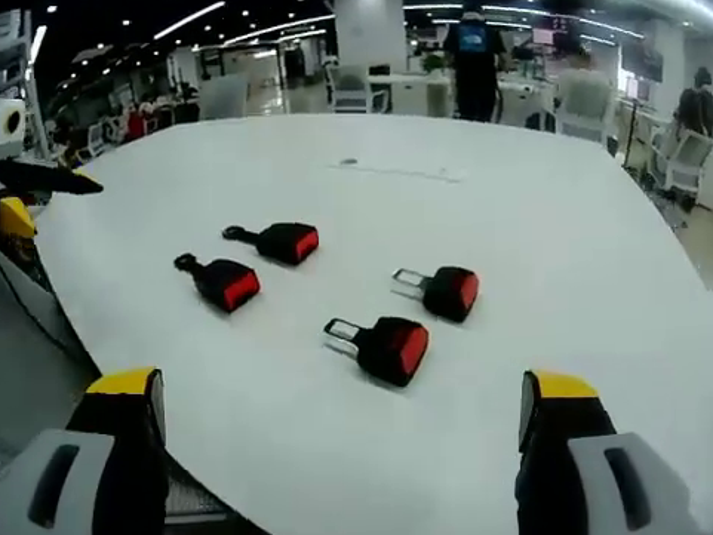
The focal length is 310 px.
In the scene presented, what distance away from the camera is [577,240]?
0.38m

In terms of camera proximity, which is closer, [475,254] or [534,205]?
[475,254]

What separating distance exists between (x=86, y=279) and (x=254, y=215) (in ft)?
0.93

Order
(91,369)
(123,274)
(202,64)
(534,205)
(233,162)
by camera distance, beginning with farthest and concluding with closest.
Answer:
(202,64) → (233,162) → (534,205) → (123,274) → (91,369)

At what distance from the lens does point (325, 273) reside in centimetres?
34.2

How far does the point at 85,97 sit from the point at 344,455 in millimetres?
6486

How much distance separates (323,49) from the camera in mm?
4802

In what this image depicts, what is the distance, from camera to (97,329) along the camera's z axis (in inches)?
10.13

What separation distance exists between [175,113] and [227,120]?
126.87 inches

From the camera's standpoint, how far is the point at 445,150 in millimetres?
721

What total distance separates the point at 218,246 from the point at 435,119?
997mm

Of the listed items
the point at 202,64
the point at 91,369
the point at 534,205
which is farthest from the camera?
the point at 202,64

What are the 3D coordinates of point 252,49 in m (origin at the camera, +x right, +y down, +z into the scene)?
(-1.967, -4.272, 4.861)

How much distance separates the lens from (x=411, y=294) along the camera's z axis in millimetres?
312

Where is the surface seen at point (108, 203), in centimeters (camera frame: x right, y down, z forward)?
(-58.6, -14.2, 56.8)

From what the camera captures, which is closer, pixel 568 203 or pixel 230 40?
pixel 568 203

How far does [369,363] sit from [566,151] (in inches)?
37.43

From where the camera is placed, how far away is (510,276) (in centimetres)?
32.5

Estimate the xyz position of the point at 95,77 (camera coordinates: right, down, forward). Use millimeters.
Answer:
(-4694, -3387, 3424)

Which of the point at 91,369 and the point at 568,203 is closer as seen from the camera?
the point at 91,369

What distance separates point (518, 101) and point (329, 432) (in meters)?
3.21

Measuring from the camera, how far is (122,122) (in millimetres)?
3108

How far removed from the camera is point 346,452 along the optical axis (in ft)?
0.60
